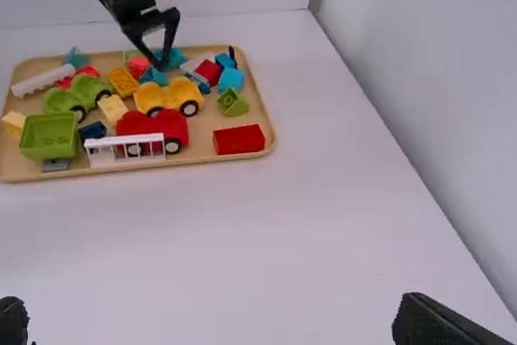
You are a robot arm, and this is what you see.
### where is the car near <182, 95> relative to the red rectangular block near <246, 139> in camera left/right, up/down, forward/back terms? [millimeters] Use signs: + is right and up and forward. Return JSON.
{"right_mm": -88, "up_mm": 68, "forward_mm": 48}

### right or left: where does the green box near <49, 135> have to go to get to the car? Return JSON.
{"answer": "right"}

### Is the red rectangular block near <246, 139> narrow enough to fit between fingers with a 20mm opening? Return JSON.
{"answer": false}

